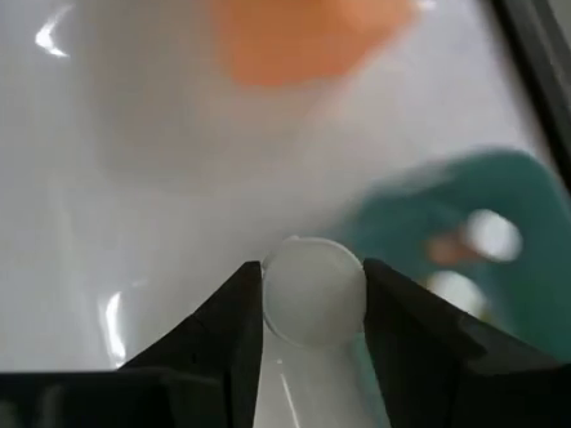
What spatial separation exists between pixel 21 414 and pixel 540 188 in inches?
10.87

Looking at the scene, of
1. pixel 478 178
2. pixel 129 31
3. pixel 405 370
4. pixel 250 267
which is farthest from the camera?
pixel 129 31

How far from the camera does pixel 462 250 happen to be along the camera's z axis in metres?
0.278

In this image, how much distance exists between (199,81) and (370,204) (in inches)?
5.84

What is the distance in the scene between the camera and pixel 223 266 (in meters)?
0.275

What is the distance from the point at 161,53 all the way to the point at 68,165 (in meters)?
0.101

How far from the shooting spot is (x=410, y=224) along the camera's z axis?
0.298m

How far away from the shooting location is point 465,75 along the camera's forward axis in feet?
1.133

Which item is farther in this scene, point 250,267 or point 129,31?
point 129,31

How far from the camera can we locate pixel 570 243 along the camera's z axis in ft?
0.813

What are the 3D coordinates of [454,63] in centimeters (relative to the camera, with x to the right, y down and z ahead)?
(13.8, -12.3, 34.5)

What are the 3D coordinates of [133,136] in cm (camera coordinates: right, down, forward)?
(-10.1, -5.2, 27.9)

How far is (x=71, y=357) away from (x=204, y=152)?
0.150m

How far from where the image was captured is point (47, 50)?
276 mm

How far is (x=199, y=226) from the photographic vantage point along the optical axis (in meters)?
0.277

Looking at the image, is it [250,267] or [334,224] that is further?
[334,224]

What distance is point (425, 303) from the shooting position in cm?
8.2

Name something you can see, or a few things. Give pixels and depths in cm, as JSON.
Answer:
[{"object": "bottle", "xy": [313, 291], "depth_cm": 10.0}]
